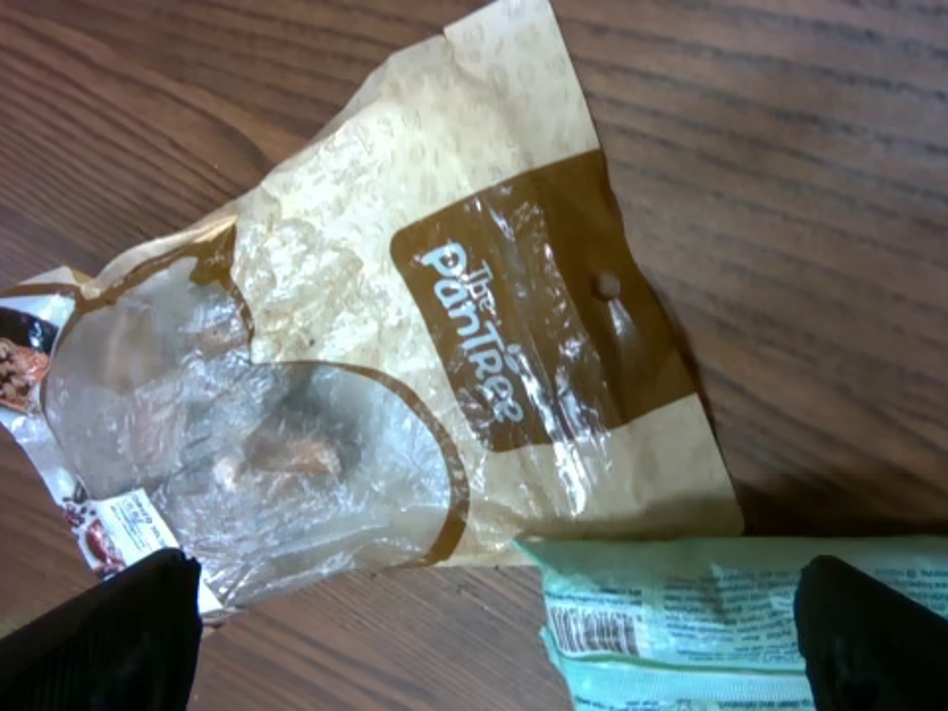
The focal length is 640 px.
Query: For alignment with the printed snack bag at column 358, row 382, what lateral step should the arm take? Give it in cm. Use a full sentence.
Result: To be in line with the printed snack bag at column 358, row 382, the fingertips should slide 4.6cm to the left.
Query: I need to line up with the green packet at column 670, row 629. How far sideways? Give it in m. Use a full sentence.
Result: The left/right displacement of the green packet at column 670, row 629 relative to the tool tip is 0.039m to the right.
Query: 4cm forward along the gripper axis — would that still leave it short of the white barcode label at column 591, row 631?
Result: Yes.
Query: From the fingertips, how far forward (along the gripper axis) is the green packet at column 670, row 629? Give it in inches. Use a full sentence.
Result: The axial distance from the jaws to the green packet at column 670, row 629 is 1.8in.
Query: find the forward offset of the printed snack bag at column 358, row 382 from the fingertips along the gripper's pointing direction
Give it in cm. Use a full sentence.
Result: The gripper's remaining advance to be level with the printed snack bag at column 358, row 382 is 9.5cm.
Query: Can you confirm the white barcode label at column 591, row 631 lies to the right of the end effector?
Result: Yes.
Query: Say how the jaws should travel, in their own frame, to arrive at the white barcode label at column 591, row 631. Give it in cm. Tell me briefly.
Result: You'd move 2.1cm to the right, 6.7cm down and 5.3cm forward.
